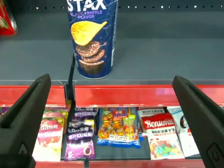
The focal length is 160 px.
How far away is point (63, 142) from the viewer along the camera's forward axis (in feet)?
1.968

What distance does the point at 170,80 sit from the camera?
28.2 centimetres

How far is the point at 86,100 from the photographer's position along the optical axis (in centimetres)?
27.4

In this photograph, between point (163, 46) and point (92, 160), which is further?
point (92, 160)

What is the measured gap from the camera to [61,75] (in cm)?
28.7

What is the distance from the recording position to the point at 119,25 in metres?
0.428

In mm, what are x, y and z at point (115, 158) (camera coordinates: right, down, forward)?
(13, 276, 586)

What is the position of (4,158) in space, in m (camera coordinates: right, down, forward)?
(-0.042, 0.029, 0.057)

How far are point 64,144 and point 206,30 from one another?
0.589 meters

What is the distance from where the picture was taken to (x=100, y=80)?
0.272 meters

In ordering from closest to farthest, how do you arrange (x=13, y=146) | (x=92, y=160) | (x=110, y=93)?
(x=13, y=146), (x=110, y=93), (x=92, y=160)

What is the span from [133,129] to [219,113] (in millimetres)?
565

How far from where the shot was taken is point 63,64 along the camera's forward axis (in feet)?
1.009

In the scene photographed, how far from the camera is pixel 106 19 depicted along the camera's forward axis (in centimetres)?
21.3

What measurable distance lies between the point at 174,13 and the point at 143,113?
0.386 meters

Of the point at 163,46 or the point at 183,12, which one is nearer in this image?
the point at 163,46

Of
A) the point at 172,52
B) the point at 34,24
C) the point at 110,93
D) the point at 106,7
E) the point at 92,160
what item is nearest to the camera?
the point at 106,7

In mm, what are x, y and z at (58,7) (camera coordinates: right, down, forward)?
(-162, -226, 464)

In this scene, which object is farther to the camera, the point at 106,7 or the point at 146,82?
the point at 146,82

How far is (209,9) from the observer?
1.625 feet

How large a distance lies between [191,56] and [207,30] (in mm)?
137

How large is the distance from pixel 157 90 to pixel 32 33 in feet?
1.064

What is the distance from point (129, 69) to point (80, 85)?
96mm
